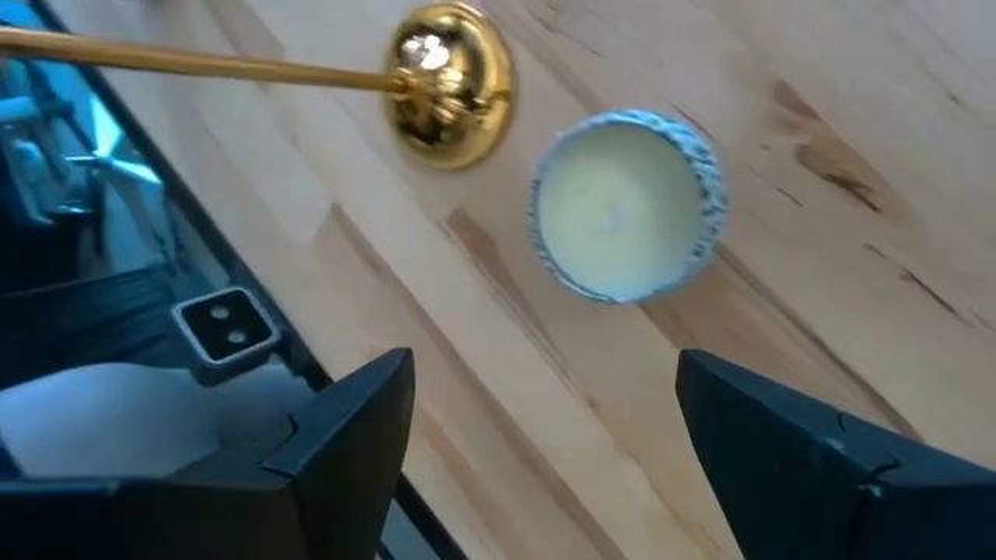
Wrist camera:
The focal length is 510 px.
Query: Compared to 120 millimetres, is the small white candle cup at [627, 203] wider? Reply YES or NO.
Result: NO
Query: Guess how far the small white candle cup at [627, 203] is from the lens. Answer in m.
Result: Estimated at 0.163 metres.
